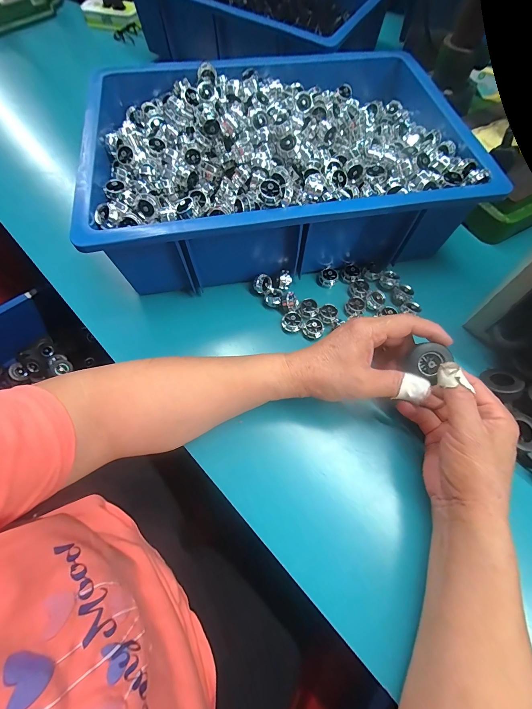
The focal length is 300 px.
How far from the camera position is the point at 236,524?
435 millimetres

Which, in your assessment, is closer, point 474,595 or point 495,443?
point 474,595

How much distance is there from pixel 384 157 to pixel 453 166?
0.080 m

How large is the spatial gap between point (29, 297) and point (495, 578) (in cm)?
75.7

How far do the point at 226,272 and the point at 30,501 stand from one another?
28.4 cm

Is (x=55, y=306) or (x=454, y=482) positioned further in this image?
(x=55, y=306)

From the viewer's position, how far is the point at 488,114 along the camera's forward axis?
451 millimetres

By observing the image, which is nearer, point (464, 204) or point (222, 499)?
point (464, 204)

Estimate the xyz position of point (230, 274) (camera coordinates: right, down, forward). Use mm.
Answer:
(-45, -101, 373)

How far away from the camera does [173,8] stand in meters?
0.543

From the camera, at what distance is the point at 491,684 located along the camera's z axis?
0.573 ft

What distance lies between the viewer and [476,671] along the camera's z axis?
179 mm

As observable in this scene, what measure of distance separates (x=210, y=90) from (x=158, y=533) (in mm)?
586

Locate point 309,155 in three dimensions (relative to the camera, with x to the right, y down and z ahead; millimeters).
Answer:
(49, -222, 329)

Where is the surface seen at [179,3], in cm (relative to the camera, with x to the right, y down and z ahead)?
(-15.8, -64.2, 53.8)

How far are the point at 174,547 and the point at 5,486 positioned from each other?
0.291 meters

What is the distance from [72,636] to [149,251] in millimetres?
301

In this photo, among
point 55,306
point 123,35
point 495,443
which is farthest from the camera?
point 123,35

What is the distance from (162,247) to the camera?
11.29 inches

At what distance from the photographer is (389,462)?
29.3 centimetres

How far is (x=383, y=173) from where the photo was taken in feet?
1.073

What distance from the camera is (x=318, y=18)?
0.613 m

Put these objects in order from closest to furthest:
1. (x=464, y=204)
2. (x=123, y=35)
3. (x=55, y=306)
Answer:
(x=464, y=204), (x=55, y=306), (x=123, y=35)
